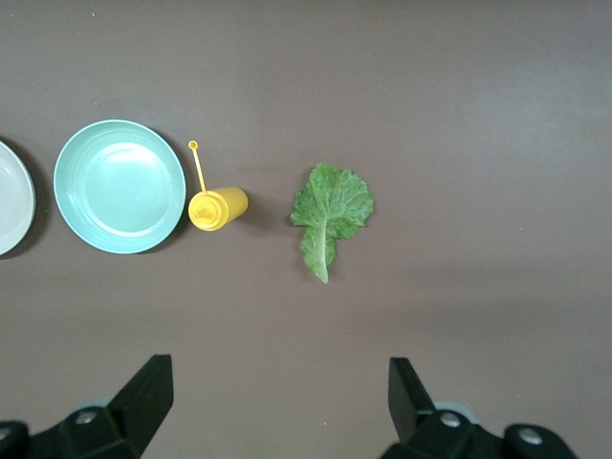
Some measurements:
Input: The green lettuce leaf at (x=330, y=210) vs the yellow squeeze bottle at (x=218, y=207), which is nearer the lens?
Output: yellow squeeze bottle
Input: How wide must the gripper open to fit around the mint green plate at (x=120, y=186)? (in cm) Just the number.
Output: 20.0
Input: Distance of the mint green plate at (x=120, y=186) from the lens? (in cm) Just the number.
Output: 56.8
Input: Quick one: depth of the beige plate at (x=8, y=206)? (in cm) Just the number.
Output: 56.9
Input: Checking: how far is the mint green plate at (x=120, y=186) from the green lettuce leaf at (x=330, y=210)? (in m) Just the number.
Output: 0.326
